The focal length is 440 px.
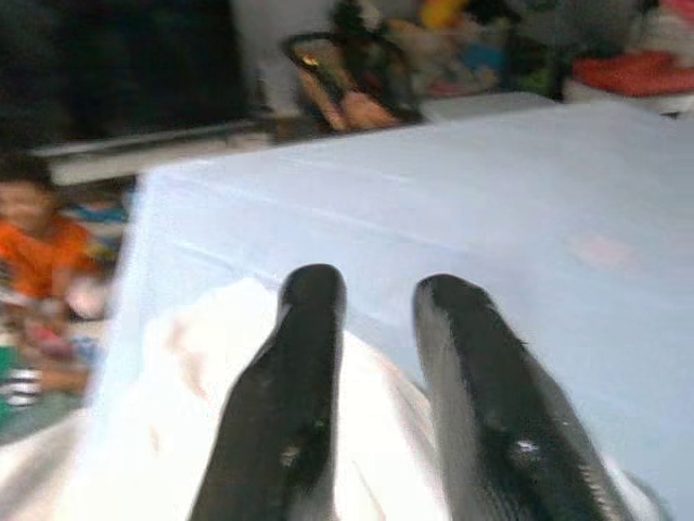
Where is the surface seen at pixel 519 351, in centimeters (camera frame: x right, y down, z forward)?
(2.8, 1.5, 7.2)

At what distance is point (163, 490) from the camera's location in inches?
8.29

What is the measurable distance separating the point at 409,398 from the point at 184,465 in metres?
0.121

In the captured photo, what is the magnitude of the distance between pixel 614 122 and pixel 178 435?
93.3 cm

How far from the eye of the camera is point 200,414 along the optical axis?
0.246 m

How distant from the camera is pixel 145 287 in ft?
1.168

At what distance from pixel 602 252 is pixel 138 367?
14.44 inches

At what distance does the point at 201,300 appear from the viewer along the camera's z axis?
33.6 centimetres

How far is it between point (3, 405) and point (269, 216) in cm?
101.1

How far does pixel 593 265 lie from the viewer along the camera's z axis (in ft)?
1.163

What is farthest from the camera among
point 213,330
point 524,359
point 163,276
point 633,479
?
point 163,276

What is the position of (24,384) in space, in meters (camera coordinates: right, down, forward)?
(-0.776, 0.297, 1.041)

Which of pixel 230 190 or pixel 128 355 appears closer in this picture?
pixel 128 355

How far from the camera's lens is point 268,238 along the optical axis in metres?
0.412

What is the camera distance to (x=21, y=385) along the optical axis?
3.394ft

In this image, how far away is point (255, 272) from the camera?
0.363m

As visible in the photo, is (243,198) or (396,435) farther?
(243,198)
